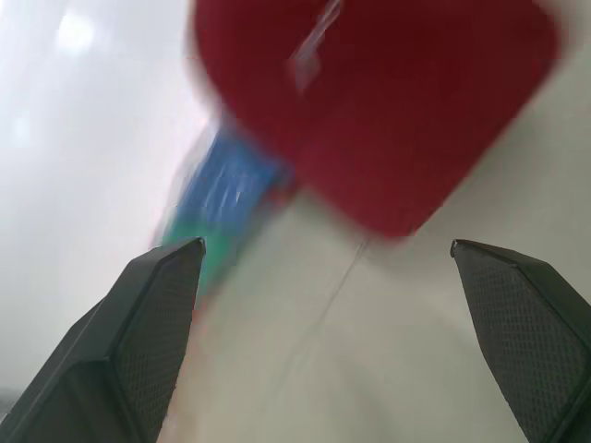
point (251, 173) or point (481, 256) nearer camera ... point (481, 256)
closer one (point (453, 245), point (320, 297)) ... point (453, 245)
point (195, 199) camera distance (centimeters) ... 47.2
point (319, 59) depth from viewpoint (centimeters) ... 22.1
